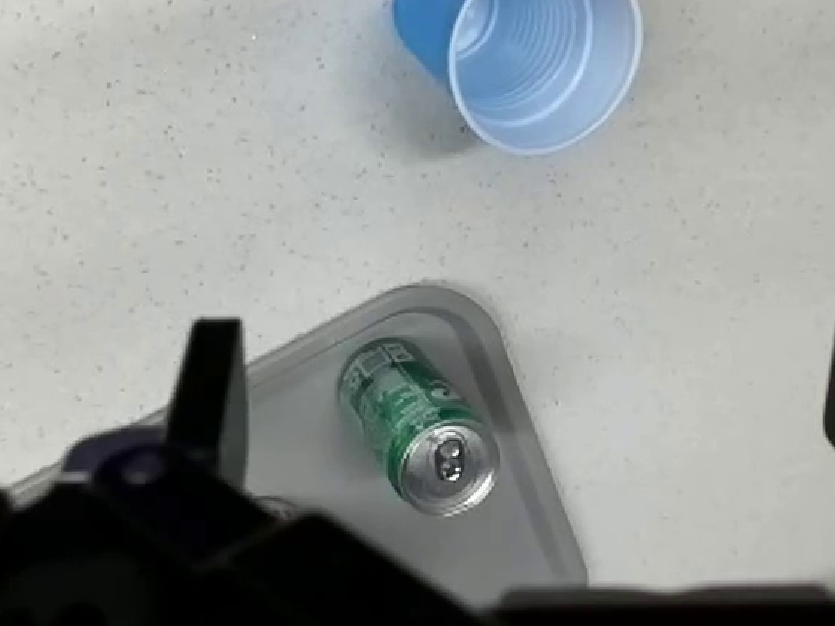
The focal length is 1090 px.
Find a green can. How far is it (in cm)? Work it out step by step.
Position in the image: (418, 427)
Opposite edges: (373, 455), (463, 399)
Span in the image = sqrt((463 - 373)**2 + (455 - 399)**2) = 106 px
Real span ~ 5.4 cm
Depth = focal length * real span / span in the image = 1090 * 5.4 / 106 = 55.5 cm
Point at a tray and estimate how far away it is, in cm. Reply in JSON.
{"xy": [513, 409], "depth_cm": 66.2}
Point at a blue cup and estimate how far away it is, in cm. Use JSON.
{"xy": [525, 51], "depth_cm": 54.5}
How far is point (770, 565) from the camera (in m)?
0.784
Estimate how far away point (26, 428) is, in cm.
58.0
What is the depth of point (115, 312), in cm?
57.4
